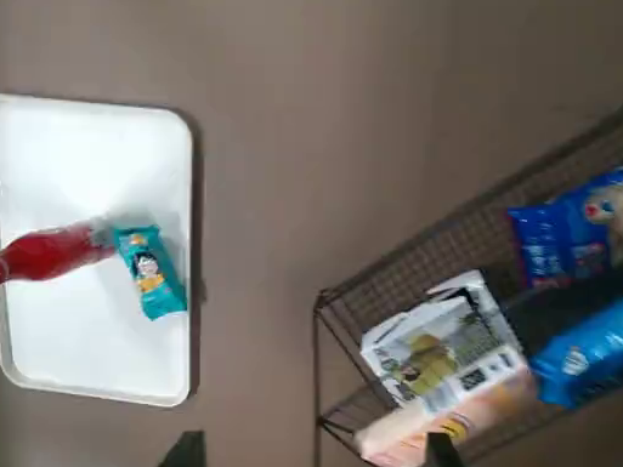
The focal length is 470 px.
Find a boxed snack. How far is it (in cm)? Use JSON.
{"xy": [422, 349], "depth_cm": 51.9}
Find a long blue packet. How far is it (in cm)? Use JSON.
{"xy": [141, 248], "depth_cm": 55.3}
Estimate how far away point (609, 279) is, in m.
0.514
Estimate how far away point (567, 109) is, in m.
0.498
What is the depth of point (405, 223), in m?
0.545
